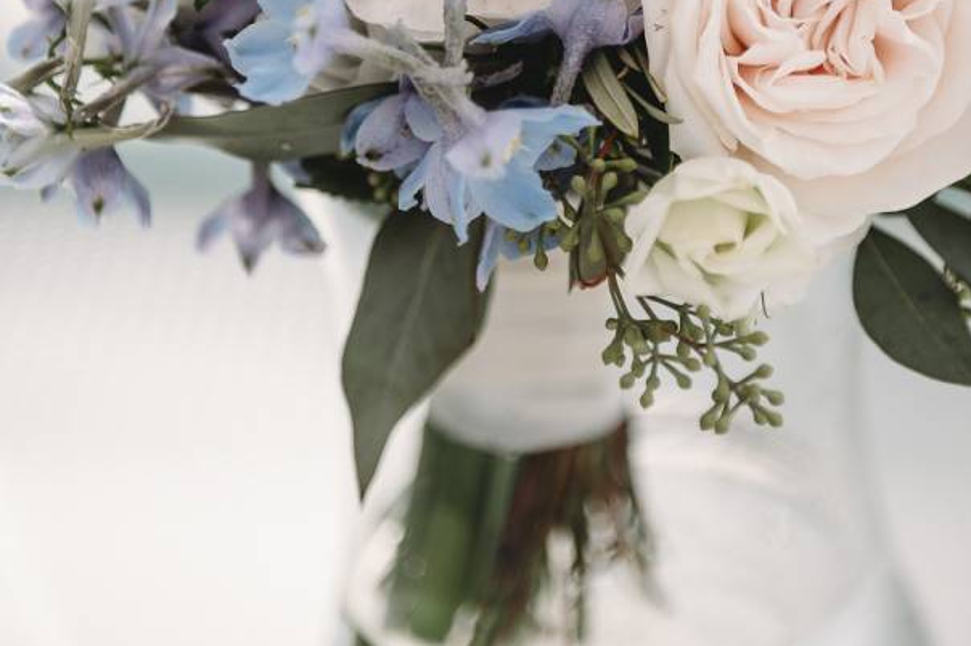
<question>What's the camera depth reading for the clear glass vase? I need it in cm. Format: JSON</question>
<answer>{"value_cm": 73}</answer>
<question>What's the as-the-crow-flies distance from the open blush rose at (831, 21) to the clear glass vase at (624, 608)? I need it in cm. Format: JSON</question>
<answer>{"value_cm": 21}</answer>
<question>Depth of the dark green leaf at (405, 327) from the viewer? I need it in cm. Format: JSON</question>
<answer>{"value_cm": 61}</answer>
